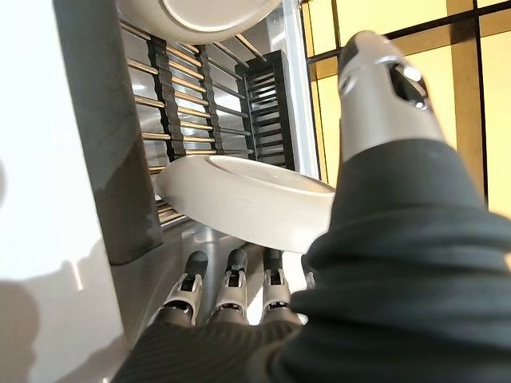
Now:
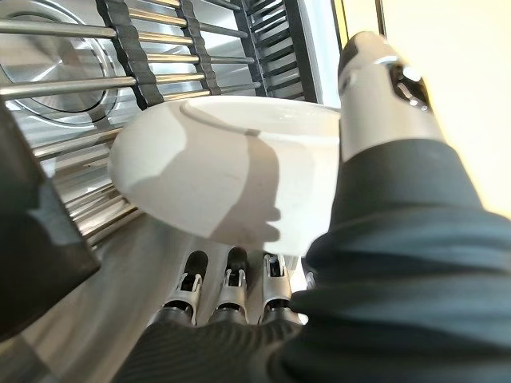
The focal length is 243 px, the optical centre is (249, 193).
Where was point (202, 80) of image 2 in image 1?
[212, 142]
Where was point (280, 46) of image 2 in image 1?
[271, 128]
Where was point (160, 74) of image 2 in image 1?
[186, 135]
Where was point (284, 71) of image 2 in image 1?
[272, 145]
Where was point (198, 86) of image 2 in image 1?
[208, 146]
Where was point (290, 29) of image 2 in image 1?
[279, 118]
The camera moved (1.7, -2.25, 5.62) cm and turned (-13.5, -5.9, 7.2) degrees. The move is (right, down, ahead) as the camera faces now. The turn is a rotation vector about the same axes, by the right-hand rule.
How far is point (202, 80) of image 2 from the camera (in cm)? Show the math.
Same point in image 1: (212, 142)
Lens distortion: small
Without the rotation = (212, 142) rotated by (13.5, 5.9, -7.2) degrees = (225, 83)
Disparity in x = 225 - 202 = 23 px
Pixels from centre = 225 - 249 = -24 px
Depth = (focal length * move right - pixels from centre * move ahead) / disparity = (243 * 1.7 - (-24) * 5.62) / 23 = (413.1 - (-134.88)) / 23 = 547.98 / 23 = 23.8 cm
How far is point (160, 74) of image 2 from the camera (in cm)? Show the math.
Same point in image 1: (186, 135)
Lens distortion: small
Without the rotation = (186, 135) rotated by (13.5, 5.9, -7.2) degrees = (197, 80)
Disparity in x = 197 - 160 = 37 px
Pixels from centre = 197 - 249 = -52 px
Depth = (focal length * move right - pixels from centre * move ahead) / disparity = (243 * 1.7 - (-52) * 5.62) / 37 = (413.1 - (-292.24)) / 37 = 705.34 / 37 = 19.1 cm
